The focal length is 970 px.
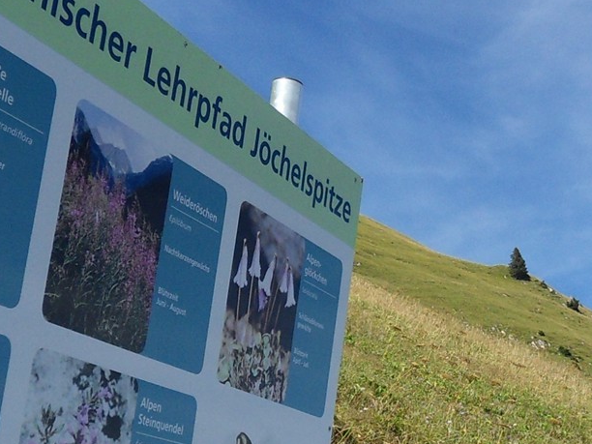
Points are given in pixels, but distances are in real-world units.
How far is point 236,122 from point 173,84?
49 cm

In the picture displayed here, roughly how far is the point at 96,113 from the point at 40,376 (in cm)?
99

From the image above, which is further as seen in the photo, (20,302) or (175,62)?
(175,62)

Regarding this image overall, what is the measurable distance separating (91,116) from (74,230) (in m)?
0.45

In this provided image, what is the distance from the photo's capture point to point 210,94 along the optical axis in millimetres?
4513

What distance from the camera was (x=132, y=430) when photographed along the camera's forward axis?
3.84 meters

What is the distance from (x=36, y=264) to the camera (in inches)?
135

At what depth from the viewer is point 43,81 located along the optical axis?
3.56m

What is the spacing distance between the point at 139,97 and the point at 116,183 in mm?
409

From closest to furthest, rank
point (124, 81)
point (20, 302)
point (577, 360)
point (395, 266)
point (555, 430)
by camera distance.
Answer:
point (20, 302) < point (124, 81) < point (555, 430) < point (577, 360) < point (395, 266)

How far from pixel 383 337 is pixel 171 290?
15.6 metres

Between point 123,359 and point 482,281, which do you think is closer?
point 123,359

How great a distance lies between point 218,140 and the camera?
4514 mm

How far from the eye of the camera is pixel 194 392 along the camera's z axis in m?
4.17

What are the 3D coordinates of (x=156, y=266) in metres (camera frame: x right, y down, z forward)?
(-0.54, 0.18, 4.04)

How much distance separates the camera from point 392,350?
60.8 feet

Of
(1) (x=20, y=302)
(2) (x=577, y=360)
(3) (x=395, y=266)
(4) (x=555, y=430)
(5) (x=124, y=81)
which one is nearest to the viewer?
(1) (x=20, y=302)

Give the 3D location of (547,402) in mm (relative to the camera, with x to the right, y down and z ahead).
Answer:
(5465, 3936, 20415)

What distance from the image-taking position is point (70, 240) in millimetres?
3576

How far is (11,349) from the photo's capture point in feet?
10.8

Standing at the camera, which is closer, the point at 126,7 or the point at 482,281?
the point at 126,7

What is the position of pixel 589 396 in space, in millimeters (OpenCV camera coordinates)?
(7399, 4404, 23583)

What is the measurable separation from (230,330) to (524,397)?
53.9 ft
